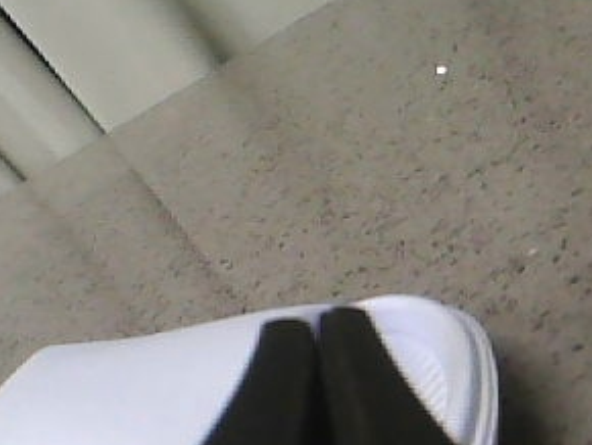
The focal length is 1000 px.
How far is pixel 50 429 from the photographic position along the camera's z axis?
24.1cm

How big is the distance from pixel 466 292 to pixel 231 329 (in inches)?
2.81

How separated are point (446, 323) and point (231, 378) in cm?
5.1

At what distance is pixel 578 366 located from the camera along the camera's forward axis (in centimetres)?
23.7

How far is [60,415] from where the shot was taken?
9.61 inches

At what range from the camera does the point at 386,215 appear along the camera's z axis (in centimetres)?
35.2

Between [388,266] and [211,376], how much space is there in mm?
100

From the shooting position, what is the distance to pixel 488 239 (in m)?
0.300

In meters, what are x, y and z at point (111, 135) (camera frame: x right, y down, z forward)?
(-0.124, -0.059, 0.674)

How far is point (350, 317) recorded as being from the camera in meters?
0.113

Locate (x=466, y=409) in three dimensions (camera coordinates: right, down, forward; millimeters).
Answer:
(34, 37, 203)

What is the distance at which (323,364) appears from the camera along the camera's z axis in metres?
0.100

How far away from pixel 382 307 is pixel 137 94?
1.463 ft

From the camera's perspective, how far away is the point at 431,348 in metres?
0.235

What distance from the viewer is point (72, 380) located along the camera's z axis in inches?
10.14

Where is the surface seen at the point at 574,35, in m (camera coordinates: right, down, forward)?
(0.107, -0.072, 0.377)

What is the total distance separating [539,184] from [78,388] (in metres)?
0.150

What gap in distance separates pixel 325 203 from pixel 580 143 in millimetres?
112
